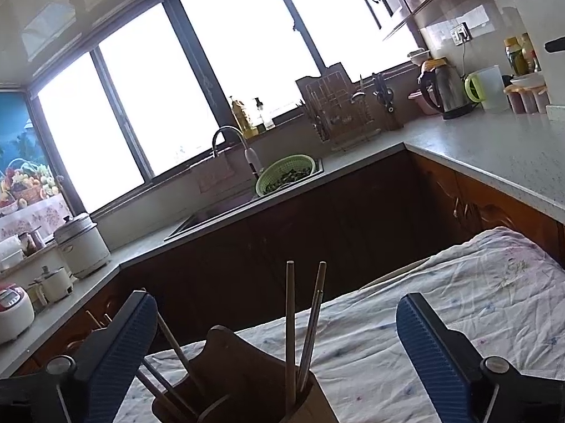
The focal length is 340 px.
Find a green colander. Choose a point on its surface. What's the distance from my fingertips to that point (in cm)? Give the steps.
Where the fingertips would meet: at (276, 296), depth ≈ 12.9 cm
Green colander: at (299, 162), depth ≈ 168.8 cm
Forward = object depth − fingertip depth = 168.8 − 12.9 = 155.9 cm
Right of the fingertips ≈ 12.5 cm
Down from the fingertips ≈ -23.0 cm
Distance = √(forward² + right² + down²) = √(155.9² + 12.5² + (-23.0)²) = 158.1 cm
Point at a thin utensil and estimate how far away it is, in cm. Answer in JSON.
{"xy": [305, 360], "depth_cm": 21.4}
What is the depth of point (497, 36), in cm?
103.0
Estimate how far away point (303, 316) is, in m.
0.547
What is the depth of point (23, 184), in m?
1.844
